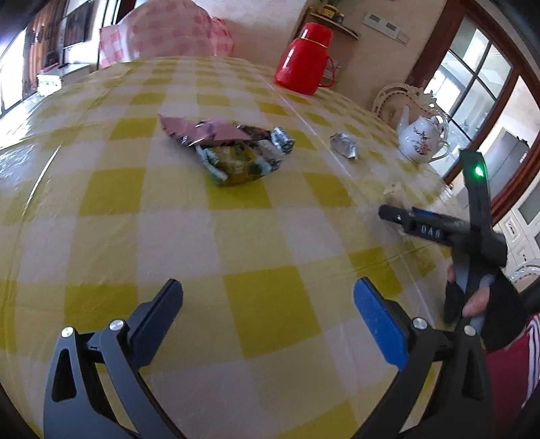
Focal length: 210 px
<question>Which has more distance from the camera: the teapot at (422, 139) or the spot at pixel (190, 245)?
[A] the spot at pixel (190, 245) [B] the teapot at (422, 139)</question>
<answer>B</answer>
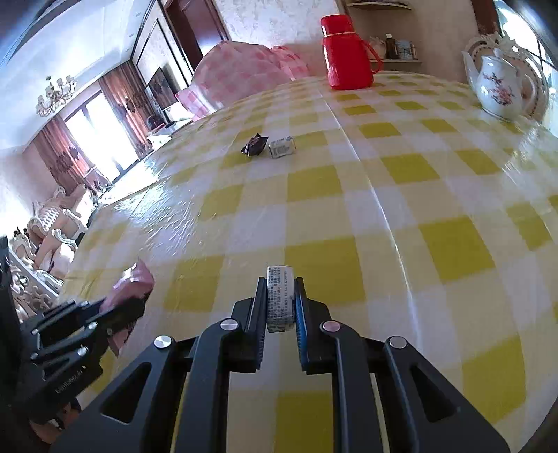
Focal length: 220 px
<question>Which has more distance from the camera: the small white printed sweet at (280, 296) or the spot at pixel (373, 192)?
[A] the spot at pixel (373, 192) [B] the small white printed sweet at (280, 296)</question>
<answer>A</answer>
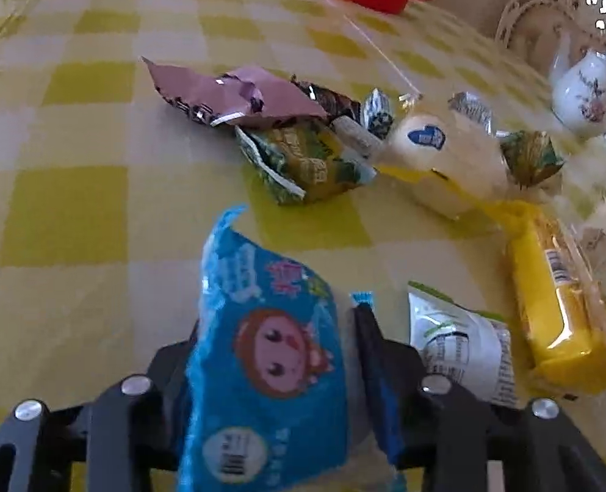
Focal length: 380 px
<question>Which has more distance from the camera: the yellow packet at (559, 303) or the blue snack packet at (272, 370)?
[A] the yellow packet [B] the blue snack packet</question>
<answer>A</answer>
